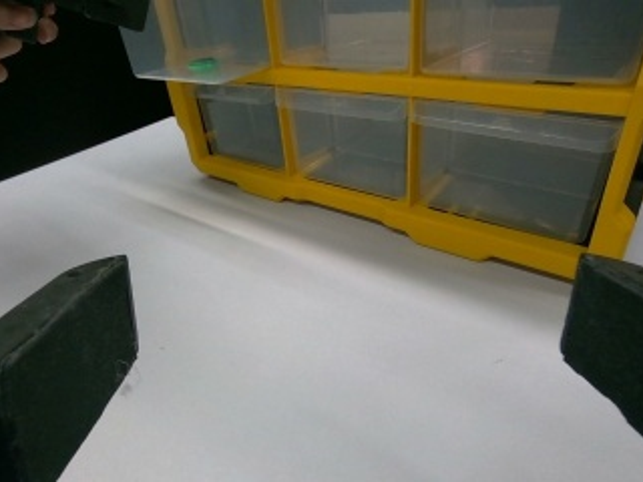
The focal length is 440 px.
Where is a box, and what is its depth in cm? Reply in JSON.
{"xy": [515, 165], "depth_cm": 27.1}
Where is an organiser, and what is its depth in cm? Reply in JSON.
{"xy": [447, 117], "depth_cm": 27.0}
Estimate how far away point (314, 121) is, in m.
0.358
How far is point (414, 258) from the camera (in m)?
0.315
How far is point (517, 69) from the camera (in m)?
0.242
